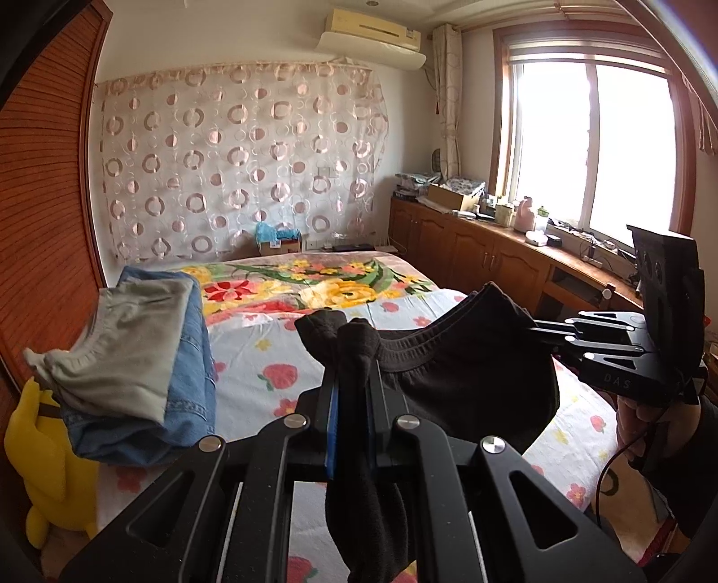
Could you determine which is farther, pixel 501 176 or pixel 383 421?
pixel 501 176

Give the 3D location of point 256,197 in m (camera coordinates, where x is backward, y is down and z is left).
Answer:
(-1.848, -0.771, 0.701)

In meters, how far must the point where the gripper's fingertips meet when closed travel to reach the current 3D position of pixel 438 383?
0.061

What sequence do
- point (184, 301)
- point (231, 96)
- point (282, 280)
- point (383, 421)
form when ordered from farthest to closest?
point (231, 96) > point (282, 280) > point (184, 301) > point (383, 421)

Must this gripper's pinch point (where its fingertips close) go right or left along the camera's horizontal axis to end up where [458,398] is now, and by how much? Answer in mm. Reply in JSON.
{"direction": "right", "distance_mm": 66}

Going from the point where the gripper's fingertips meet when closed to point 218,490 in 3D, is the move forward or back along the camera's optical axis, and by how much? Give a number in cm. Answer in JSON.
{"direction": "back", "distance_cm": 7.8}

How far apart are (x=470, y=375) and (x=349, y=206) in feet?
7.050

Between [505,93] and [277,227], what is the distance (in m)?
2.068

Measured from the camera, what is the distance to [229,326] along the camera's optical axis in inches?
16.88

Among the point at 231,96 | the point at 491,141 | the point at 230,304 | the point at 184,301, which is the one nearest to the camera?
the point at 184,301

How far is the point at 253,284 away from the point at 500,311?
1.129 m

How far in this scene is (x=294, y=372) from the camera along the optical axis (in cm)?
35.4

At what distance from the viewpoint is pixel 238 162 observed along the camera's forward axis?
1.669 m

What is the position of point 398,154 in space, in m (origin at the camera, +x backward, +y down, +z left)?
(-2.116, -1.259, -0.394)

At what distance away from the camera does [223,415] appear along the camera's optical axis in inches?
10.92

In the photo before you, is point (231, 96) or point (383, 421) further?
point (231, 96)

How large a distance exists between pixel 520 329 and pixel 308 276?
3.793ft

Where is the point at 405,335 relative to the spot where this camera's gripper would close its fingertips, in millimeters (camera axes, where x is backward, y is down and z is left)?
(-48, -13, -35)

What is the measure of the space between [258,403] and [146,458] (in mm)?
155

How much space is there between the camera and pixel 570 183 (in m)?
1.278

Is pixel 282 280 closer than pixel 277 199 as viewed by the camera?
Yes

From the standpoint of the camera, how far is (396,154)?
211.2 centimetres

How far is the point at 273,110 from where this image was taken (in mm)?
1576

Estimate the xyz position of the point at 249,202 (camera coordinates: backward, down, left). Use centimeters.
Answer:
(-184.6, -72.8, 75.0)

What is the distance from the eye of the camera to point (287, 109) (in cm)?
161.0

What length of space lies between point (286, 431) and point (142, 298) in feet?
1.033

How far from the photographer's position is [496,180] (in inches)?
67.93
